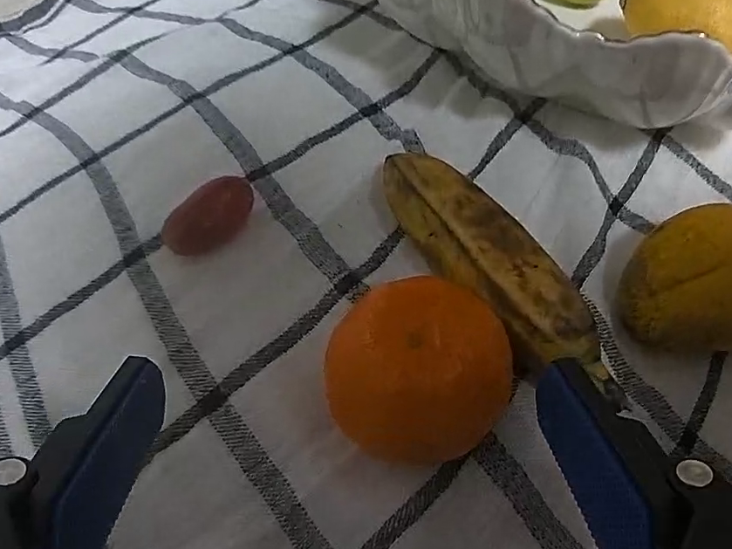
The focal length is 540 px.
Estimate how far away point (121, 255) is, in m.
0.177
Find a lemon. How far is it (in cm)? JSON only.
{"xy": [692, 10], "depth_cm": 18.2}
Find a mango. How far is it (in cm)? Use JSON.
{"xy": [712, 279], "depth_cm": 12.5}
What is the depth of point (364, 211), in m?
0.184
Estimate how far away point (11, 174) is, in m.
0.208
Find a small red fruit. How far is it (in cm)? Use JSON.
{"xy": [208, 213], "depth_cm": 17.0}
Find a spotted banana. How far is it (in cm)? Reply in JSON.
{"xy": [491, 264], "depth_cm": 13.9}
